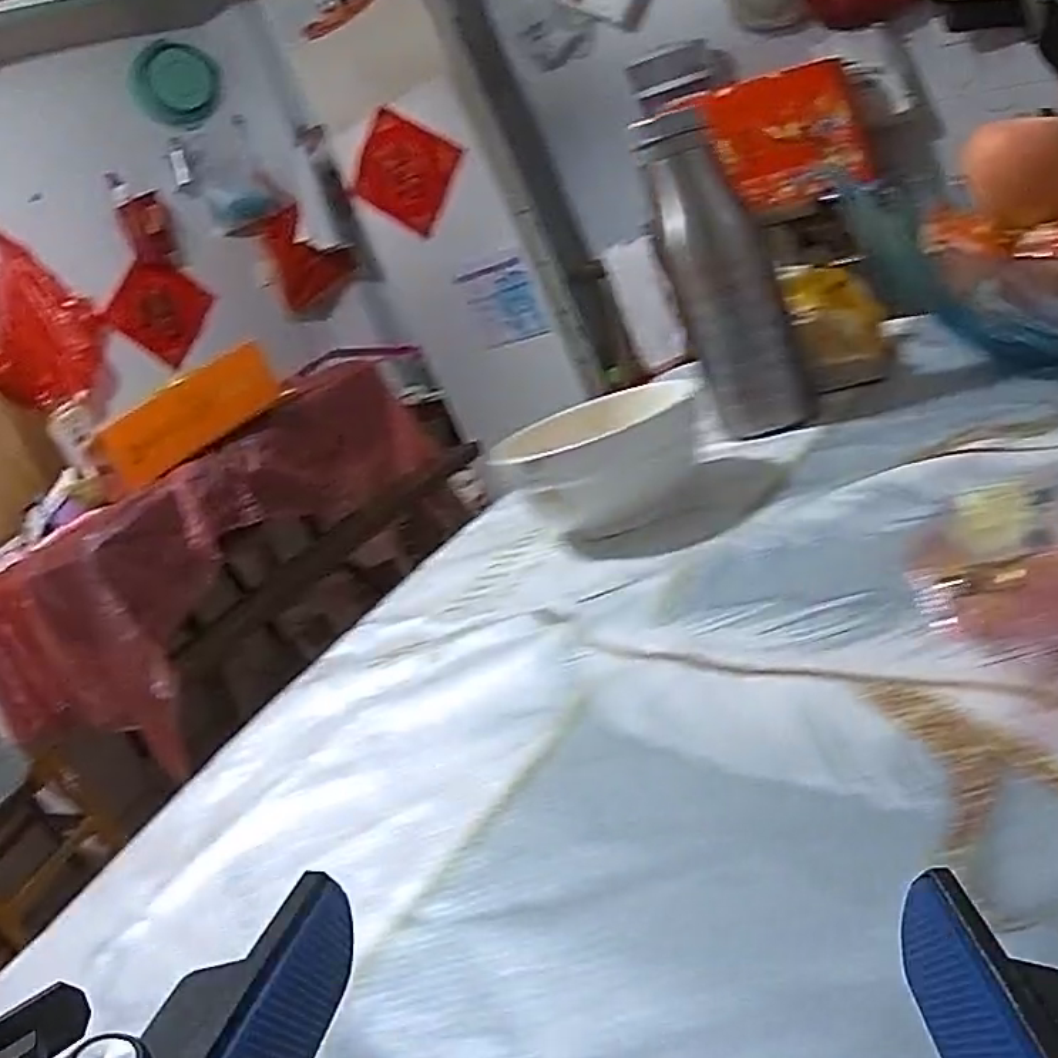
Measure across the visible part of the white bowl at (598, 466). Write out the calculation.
Actual size ≈ 9.0 cm
Opposite edges: (526, 495), (695, 432)
Size in the image = sqrt((695 - 526)^2 + (495 - 432)^2) = 180 px
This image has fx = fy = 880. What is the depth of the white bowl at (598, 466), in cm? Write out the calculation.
Depth = focal length * actual size / size in the image = 880 * 9.0 / 180 = 44.0 cm
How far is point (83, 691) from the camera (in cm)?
145.9
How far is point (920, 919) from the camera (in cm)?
10.5
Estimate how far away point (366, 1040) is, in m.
0.198
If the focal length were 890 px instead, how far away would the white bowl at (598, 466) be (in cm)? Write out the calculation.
Depth = focal length * actual size / size in the image = 890 * 9.0 / 180 = 44.5 cm
